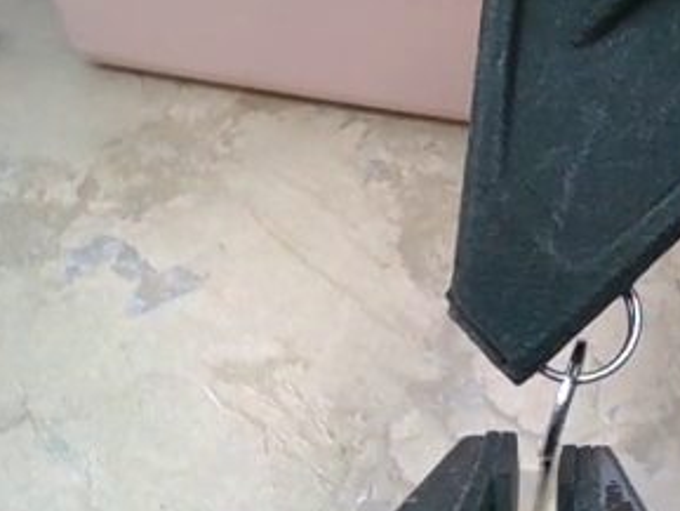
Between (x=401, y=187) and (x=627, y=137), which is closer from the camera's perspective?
(x=627, y=137)

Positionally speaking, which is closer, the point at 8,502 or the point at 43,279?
the point at 8,502

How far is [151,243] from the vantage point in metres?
0.449

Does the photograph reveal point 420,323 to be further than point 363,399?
Yes

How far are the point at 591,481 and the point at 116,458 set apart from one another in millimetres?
268

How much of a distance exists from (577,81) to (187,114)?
1.408ft

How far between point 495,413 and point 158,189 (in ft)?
0.643

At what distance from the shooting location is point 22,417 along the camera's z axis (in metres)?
0.380

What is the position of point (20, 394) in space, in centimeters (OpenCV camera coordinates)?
(-10.9, 4.9, 38.9)

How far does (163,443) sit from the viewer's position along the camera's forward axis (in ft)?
1.196

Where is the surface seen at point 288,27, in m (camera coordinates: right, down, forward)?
(-0.021, -0.104, 0.487)

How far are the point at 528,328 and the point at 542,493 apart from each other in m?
0.236

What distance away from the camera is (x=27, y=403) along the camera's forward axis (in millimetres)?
385

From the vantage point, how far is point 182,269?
1.428 ft

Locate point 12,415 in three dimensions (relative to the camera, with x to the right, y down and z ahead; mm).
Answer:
(-109, 56, 381)

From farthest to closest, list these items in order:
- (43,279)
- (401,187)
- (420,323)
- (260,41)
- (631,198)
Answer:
(260,41) > (401,187) > (43,279) > (420,323) > (631,198)

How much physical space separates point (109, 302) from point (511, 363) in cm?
32.9

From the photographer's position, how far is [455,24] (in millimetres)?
453

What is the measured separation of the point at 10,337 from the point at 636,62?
342mm

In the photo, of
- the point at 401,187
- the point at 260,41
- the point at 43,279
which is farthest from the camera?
the point at 260,41

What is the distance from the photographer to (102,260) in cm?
44.4

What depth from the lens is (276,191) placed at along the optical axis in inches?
18.57

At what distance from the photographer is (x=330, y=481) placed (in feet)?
1.132
